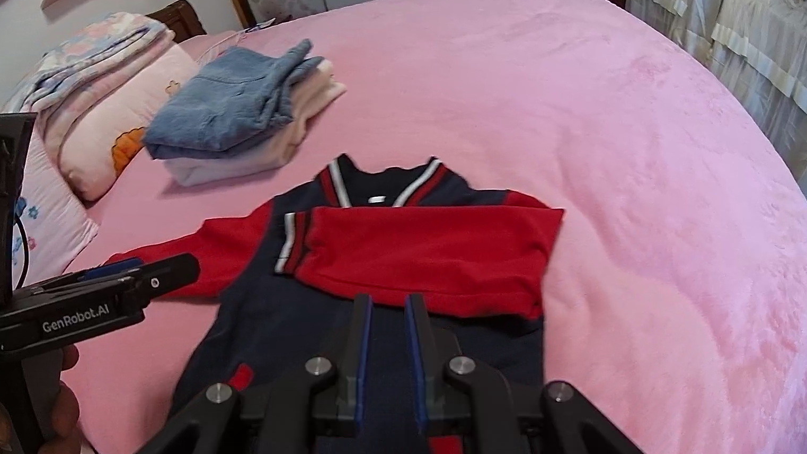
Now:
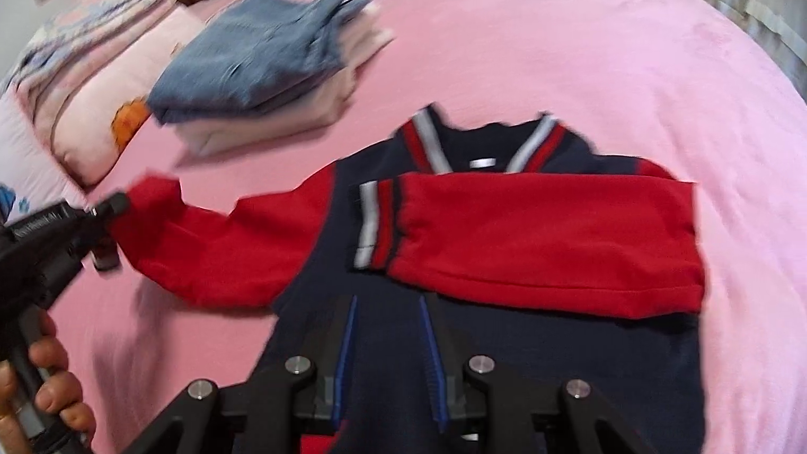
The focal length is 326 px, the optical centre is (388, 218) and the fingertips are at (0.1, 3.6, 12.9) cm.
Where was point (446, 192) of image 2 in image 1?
[341, 221]
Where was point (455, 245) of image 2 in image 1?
[342, 258]
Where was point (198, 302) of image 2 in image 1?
[168, 294]
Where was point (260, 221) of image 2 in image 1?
[218, 237]
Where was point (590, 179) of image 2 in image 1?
[453, 210]
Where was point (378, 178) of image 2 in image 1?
[298, 210]
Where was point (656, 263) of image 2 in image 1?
[487, 275]
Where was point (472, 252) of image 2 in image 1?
[352, 264]
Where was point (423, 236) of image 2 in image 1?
[321, 252]
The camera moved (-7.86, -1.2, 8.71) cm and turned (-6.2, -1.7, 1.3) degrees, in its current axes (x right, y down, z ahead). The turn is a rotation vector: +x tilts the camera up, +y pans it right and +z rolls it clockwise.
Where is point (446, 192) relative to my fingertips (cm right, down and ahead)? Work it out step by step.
In image 1: (341, 221)
Lens distortion: small
Corrected for the turn = (341, 221) rotated by (6.2, 1.7, -1.3) degrees = (350, 187)
Parallax in x = 350 − 446 = -96 px
Pixels from centre = 350 − 388 = -38 px
Depth = (focal length × move right − pixels from centre × move ahead) ÷ parallax = (326 × (-7.86) − (-38) × 8.71) ÷ (-96) = (-2562.36 − (-330.98)) ÷ (-96) = -2231.38 ÷ (-96) = 23.2 cm
Right of the camera = (x − centre x) × depth ÷ focal length = (446 − 388) × 23.2 ÷ 326 = 4.1 cm
Down from the camera = (y − centre y) × depth ÷ focal length = (192 − 218) × 23.2 ÷ 326 = -1.9 cm
Offset = (right, down, depth) − fingertips = (4.1, -1.9, 23.2) − (0.1, 3.6, 12.9) = (4.0, -5.5, 10.3) cm
Would the fingertips close on that exact spot? no
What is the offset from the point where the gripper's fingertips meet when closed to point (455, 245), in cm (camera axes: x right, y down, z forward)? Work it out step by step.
In image 1: (342, 258)
Lens distortion: small
Corrected for the turn = (342, 258) rotated by (6.2, 1.7, -1.3) degrees = (353, 223)
Parallax in x = 353 − 455 = -102 px
Pixels from centre = 353 − 388 = -35 px
Depth = (focal length × move right − pixels from centre × move ahead) ÷ parallax = (326 × (-7.86) − (-35) × 8.71) ÷ (-102) = (-2562.36 − (-304.85)) ÷ (-102) = -2257.51 ÷ (-102) = 22.1 cm
Right of the camera = (x − centre x) × depth ÷ focal length = (455 − 388) × 22.1 ÷ 326 = 4.5 cm
Down from the camera = (y − centre y) × depth ÷ focal length = (245 − 218) × 22.1 ÷ 326 = 1.8 cm
Offset = (right, down, depth) − fingertips = (4.5, 1.8, 22.1) − (0.1, 3.6, 12.9) = (4.4, -1.8, 9.2) cm
Would the fingertips close on that exact spot? no
